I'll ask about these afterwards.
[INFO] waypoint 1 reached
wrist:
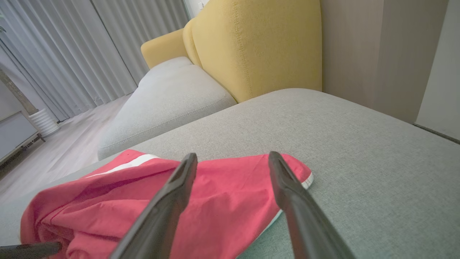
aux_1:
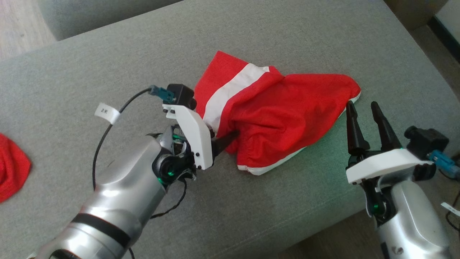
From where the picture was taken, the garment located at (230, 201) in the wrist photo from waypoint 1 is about 19.0 centimeters away.
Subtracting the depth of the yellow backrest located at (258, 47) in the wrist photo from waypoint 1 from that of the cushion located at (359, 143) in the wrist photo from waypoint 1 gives -28.8 centimeters.
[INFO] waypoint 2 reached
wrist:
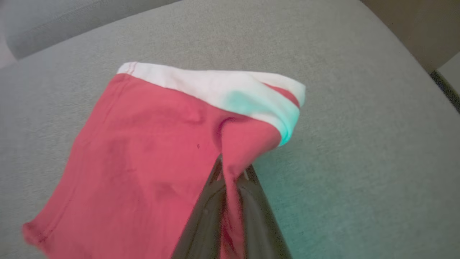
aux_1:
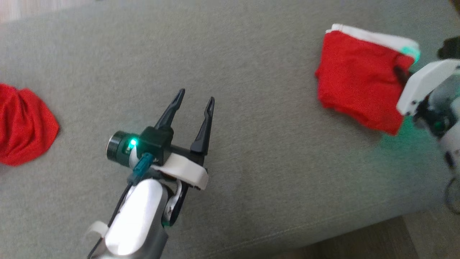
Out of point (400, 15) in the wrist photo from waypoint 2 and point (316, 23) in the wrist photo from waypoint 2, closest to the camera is point (316, 23) in the wrist photo from waypoint 2.
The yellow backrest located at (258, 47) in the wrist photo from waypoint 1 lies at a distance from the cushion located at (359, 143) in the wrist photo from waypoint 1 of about 42.0 centimeters.
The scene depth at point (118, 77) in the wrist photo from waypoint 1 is 326.4 centimeters.
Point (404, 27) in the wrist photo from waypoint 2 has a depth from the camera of 37.0 centimeters.
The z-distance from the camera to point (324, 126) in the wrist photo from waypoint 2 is 15.5 centimeters.
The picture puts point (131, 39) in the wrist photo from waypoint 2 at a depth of 23.1 centimeters.
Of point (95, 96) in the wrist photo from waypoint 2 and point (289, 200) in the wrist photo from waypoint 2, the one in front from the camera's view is point (289, 200) in the wrist photo from waypoint 2.
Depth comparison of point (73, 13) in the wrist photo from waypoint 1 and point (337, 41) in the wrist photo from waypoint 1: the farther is point (73, 13) in the wrist photo from waypoint 1.
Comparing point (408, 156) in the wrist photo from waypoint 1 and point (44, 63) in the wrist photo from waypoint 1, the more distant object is point (44, 63) in the wrist photo from waypoint 1.
